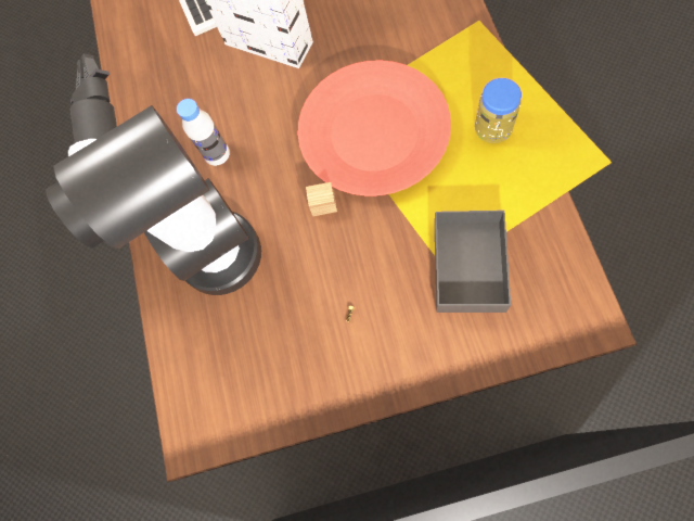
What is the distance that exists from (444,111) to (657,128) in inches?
37.33

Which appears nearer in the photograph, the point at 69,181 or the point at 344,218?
the point at 69,181

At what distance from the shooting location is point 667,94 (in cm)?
161.2

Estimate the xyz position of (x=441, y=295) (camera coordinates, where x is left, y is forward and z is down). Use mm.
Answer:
(-141, 867, 52)

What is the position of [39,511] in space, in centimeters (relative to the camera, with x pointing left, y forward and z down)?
(75.8, 144.3, 61.9)

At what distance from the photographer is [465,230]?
895 millimetres

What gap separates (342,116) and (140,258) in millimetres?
404

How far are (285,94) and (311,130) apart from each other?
0.099m

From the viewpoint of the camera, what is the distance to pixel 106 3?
1114 millimetres

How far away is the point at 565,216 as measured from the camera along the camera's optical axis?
890mm

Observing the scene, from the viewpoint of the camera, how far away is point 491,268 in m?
0.872

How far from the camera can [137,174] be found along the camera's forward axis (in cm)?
54.6

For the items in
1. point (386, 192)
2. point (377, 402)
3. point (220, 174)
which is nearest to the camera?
point (377, 402)

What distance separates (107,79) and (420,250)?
25.50 inches

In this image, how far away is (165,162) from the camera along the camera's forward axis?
1.802 ft

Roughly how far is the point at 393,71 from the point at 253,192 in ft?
1.014

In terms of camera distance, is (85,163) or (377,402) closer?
(85,163)

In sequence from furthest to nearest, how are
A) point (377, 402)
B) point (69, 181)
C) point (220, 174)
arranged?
point (220, 174) > point (377, 402) > point (69, 181)

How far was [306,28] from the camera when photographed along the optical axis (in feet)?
3.252

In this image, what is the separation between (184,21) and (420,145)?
0.510 m

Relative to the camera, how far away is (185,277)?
809 mm

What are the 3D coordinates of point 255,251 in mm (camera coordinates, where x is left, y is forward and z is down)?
(139, 890, -14)
